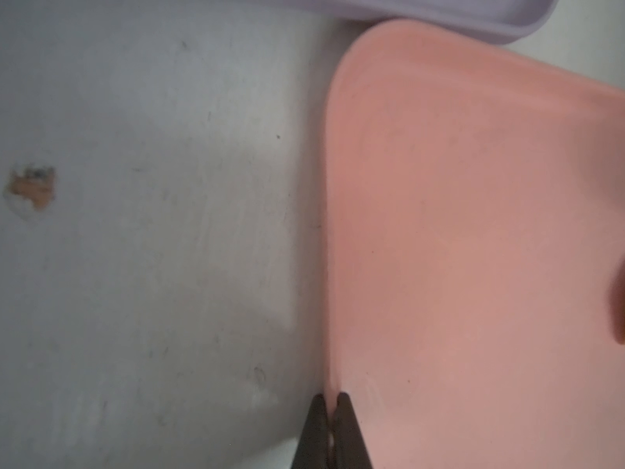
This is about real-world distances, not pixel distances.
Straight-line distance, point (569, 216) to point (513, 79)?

Roughly 7.3 cm.

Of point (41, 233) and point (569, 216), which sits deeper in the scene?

Point (569, 216).

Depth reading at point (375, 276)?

Roughly 10.1 cm.

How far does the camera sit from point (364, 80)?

Roughly 9.4 cm.

